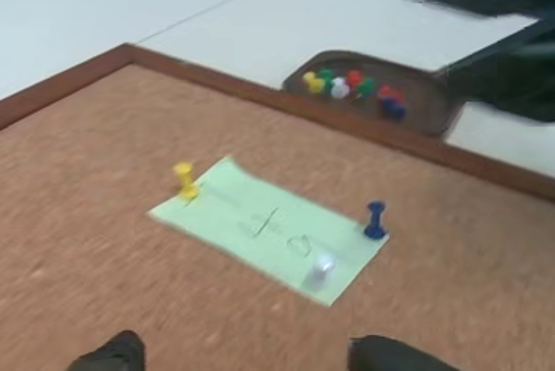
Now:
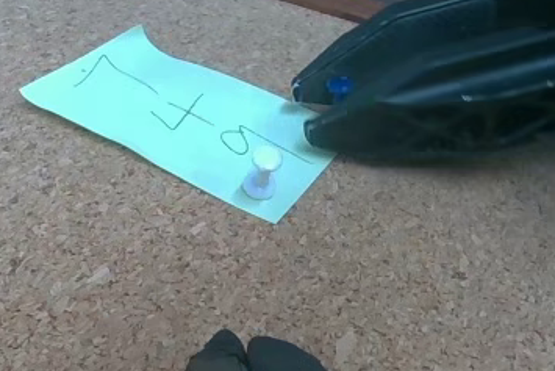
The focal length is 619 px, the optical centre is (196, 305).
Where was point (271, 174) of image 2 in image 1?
[326, 271]
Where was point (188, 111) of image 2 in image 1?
[266, 223]
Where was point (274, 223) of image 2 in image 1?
[328, 305]
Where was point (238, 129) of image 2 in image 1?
[302, 236]
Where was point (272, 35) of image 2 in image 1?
[325, 159]
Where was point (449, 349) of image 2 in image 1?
out of view
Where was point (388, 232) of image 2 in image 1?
[408, 314]
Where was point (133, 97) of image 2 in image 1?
[226, 210]
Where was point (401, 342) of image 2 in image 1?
out of view
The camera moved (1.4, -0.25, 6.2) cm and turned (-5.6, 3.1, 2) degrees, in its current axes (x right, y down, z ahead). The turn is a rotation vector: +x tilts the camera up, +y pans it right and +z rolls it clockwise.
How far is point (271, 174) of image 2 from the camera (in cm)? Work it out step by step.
In image 1: (326, 271)
Lens distortion: small
With the camera's turn undone = (326, 271) rotated by (5.6, -3.1, -2) degrees = (290, 206)
Parallax in y = 206 - 174 = 32 px
Pixels from centre = 206 - 305 = -99 px
Depth = (focal length * move down - pixels from centre * move ahead) / parallax = (619 * (-0.25) - (-99) * 6.2) / 32 = (-154.75 - (-613.8)) / 32 = 459.05 / 32 = 14.3 cm
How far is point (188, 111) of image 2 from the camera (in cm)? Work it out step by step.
In image 1: (266, 223)
Lens distortion: small
With the camera's turn undone = (266, 223) rotated by (5.6, -3.1, -2) degrees = (229, 159)
Parallax in y = 159 - 111 = 48 px
Pixels from centre = 159 - 305 = -146 px
Depth = (focal length * move down - pixels from centre * move ahead) / parallax = (619 * (-0.25) - (-146) * 6.2) / 48 = (-154.75 - (-905.2)) / 48 = 750.45 / 48 = 15.6 cm
